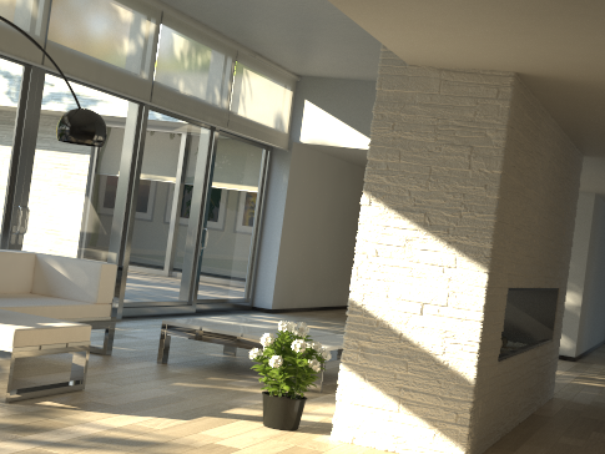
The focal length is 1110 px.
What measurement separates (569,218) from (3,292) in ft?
14.1

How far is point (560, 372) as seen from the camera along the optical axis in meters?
11.3

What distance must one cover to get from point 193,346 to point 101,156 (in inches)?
77.8

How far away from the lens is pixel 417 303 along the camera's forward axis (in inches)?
220

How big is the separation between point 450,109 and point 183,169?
6.41 metres

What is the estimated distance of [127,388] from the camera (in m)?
6.45

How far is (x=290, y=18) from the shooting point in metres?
10.4

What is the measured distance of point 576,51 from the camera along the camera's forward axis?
479cm

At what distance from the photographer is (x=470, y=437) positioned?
5484 mm

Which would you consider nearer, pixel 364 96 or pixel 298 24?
pixel 298 24

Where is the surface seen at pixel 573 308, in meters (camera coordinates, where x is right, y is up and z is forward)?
(3.10, -0.94, 12.85)

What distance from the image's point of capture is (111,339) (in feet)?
25.7

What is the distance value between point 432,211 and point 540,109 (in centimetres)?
128

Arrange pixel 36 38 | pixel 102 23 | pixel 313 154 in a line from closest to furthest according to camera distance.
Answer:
pixel 36 38, pixel 102 23, pixel 313 154

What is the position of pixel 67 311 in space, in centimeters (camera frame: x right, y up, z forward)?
(-154, -55, 723)

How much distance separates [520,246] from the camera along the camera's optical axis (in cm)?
637

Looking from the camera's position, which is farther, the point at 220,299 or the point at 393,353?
the point at 220,299

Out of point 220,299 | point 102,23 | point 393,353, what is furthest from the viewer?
point 220,299

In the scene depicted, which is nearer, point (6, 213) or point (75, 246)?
point (6, 213)

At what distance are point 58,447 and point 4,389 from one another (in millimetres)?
942

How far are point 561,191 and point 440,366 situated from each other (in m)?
2.81

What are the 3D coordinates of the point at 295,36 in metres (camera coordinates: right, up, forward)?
(-0.08, 1.96, 11.37)

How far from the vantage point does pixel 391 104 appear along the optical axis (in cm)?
568
